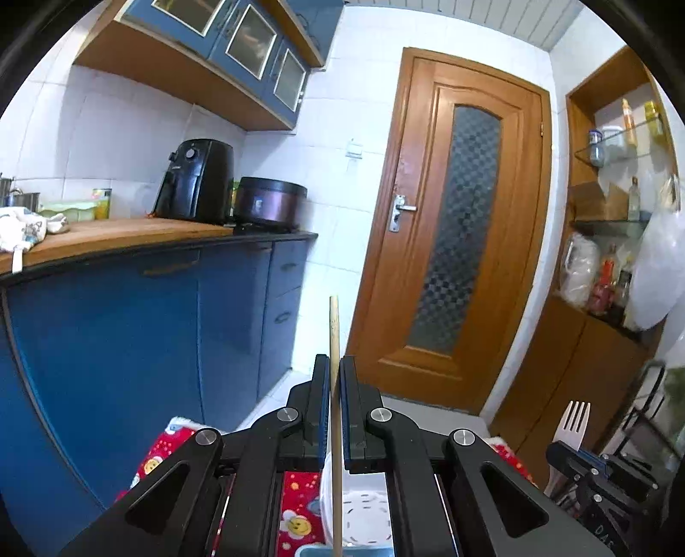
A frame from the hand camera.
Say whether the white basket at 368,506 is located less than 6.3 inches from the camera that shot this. nope
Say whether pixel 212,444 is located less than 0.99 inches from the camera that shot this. nope
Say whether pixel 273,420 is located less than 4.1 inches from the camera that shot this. yep
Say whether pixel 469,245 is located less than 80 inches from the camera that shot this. yep
